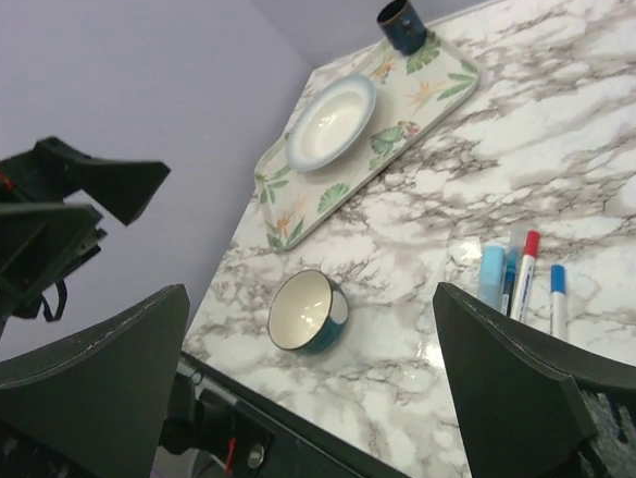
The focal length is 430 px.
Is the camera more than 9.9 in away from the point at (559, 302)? yes
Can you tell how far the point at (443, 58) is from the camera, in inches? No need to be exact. The camera is 28 in from the point at (443, 58).
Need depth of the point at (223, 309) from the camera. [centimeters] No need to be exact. Approximately 80 cm.
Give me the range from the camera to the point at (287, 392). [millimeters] 594 mm from the camera.
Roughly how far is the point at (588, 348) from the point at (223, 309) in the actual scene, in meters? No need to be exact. Somewhere around 0.60 m.
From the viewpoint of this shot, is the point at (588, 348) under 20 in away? yes
